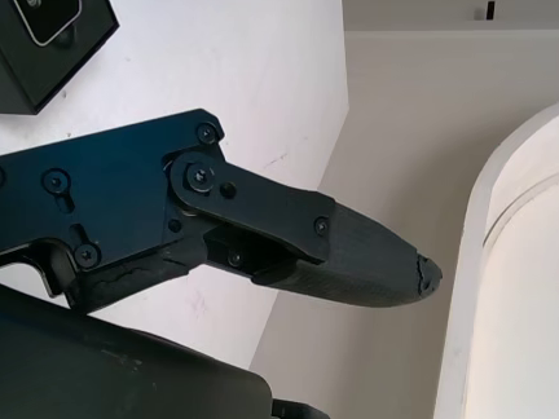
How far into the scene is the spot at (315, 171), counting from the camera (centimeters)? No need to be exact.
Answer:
90 cm
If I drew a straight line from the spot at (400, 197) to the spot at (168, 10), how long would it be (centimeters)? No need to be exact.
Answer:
64 cm
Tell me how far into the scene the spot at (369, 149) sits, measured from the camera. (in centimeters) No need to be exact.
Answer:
105 cm
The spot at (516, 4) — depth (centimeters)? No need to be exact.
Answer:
135 cm
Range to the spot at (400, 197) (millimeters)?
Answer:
966 mm
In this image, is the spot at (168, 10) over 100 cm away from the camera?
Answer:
Nope
